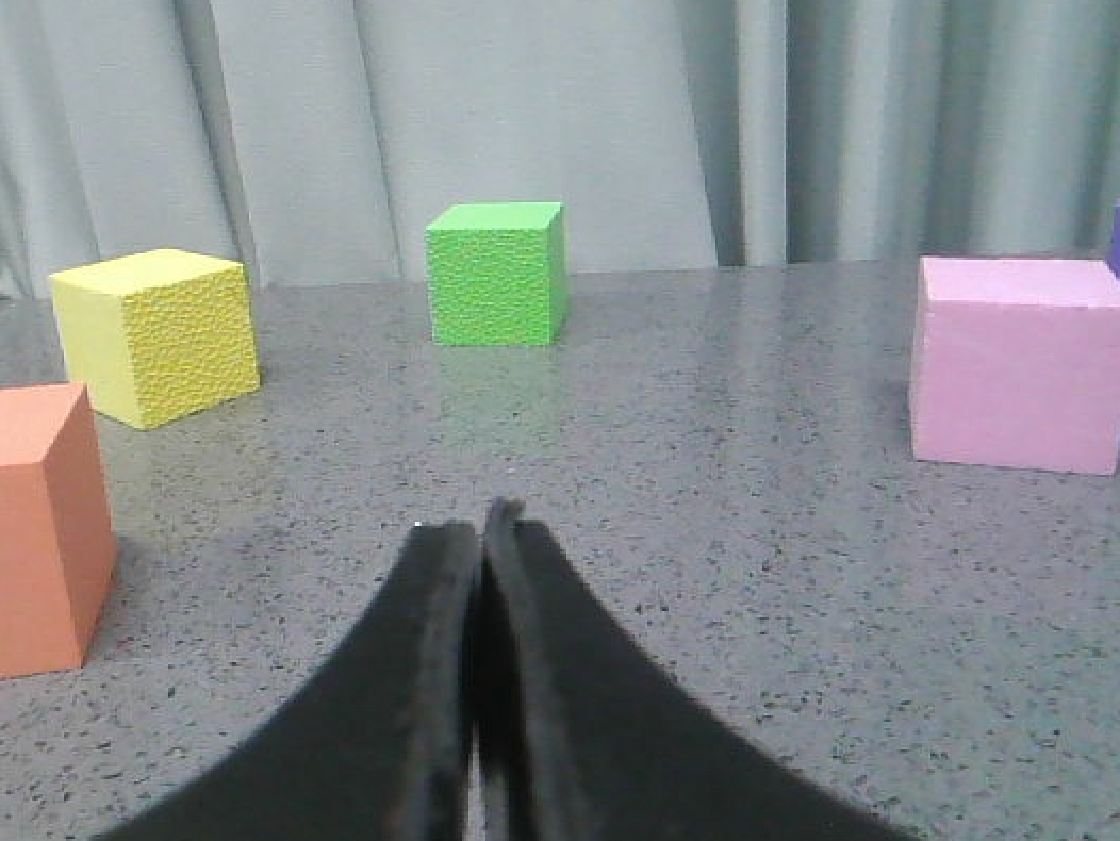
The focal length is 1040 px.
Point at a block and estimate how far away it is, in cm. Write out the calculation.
Position in the image: (156, 322)
Endpoints: (64, 358), (250, 318)
Apparent size = √((250 − 64)² + (358 − 318)²) = 190 px
True size ≈ 8.4 cm
Distance = focal length × true size ÷ apparent size = 1040 × 8.4 ÷ 190 = 46.0 cm
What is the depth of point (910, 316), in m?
0.529
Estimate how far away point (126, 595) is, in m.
0.320
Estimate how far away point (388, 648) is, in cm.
8.9
